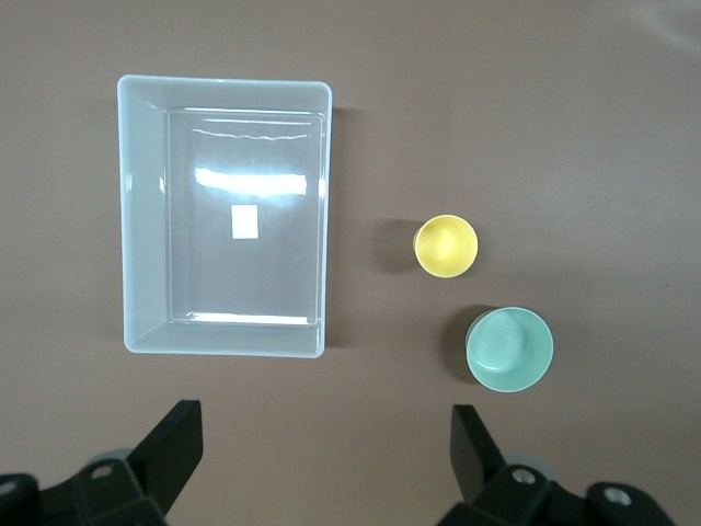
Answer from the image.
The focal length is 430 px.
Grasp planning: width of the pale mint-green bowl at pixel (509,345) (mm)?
115 mm or so.

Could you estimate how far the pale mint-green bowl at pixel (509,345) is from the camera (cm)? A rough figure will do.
The depth is 62 cm.

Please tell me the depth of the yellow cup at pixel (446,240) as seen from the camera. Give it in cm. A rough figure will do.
That's 59 cm.

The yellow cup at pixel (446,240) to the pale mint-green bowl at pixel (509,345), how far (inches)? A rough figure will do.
7 in

